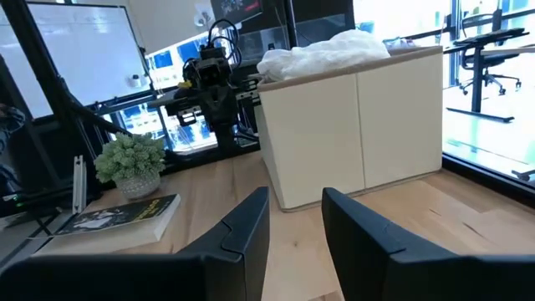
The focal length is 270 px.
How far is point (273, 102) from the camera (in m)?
0.397
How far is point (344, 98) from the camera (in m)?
0.421
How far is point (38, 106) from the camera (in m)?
2.420
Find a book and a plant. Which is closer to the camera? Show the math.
Book: at (127, 226), depth ≈ 47.1 cm
Plant: at (130, 157), depth ≈ 58.3 cm
Comparison: 47.1 < 58.3
Answer: book
